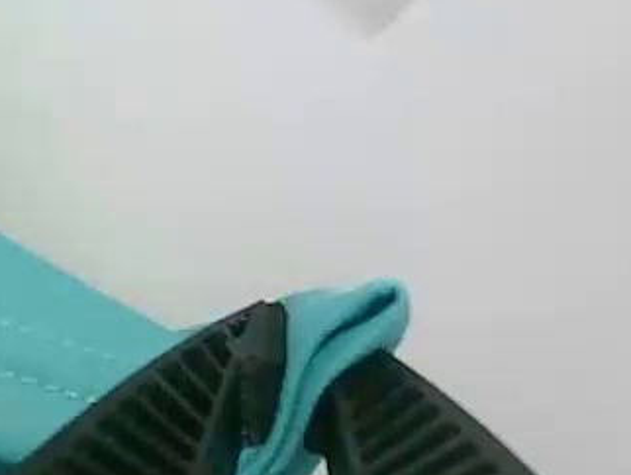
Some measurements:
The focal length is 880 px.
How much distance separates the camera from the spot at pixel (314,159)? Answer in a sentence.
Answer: The camera sees the spot at pixel (314,159) at a depth of 493 millimetres.
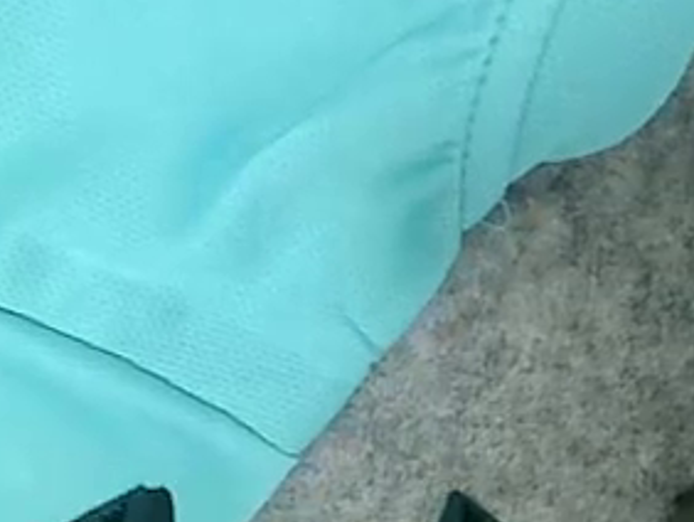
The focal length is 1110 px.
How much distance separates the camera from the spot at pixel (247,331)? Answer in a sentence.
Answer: The camera sees the spot at pixel (247,331) at a depth of 202 millimetres.
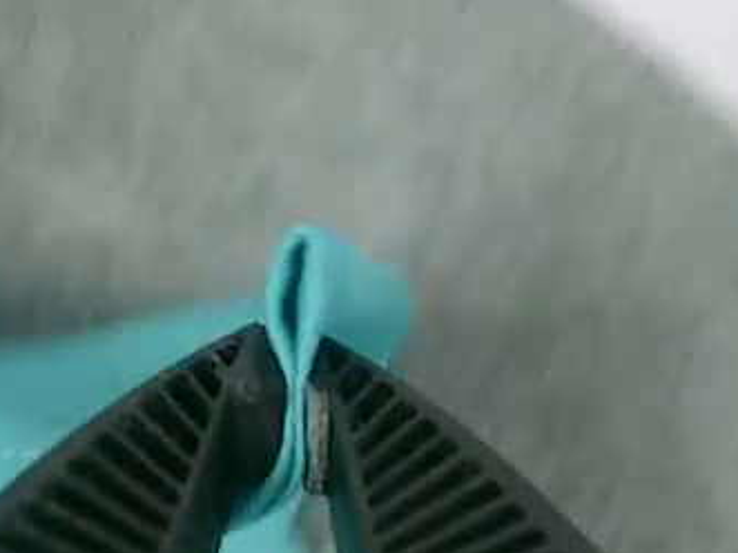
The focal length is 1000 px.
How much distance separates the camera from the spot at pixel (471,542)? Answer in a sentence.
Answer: The camera sees the spot at pixel (471,542) at a depth of 100 millimetres.
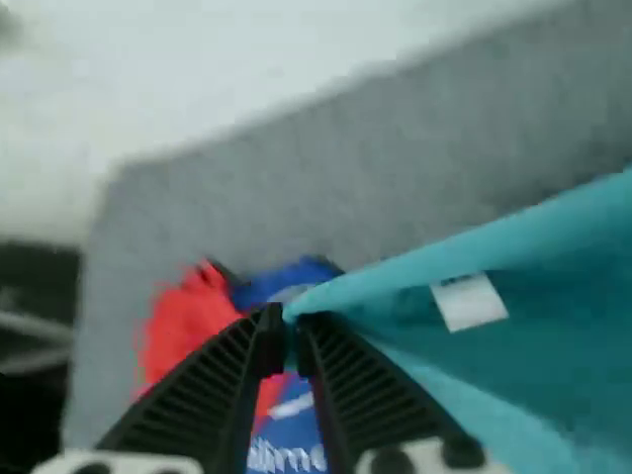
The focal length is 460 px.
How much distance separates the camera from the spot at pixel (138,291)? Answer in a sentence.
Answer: The camera sees the spot at pixel (138,291) at a depth of 496 millimetres.
